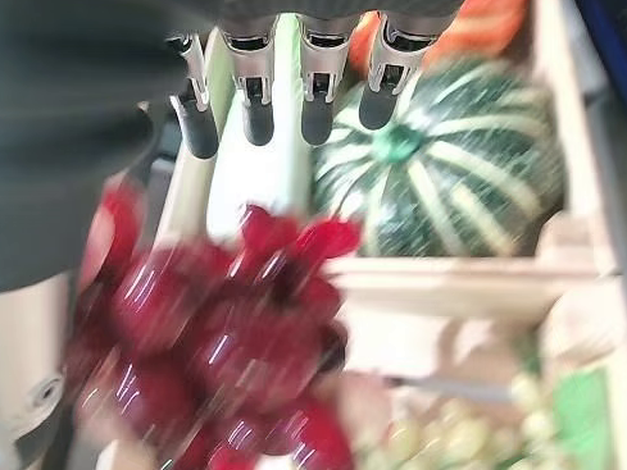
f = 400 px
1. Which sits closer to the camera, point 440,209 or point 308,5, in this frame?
point 308,5
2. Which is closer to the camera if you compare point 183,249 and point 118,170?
point 118,170
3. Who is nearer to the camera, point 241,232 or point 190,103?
point 190,103
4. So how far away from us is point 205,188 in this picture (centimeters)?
roughly 45.4 centimetres
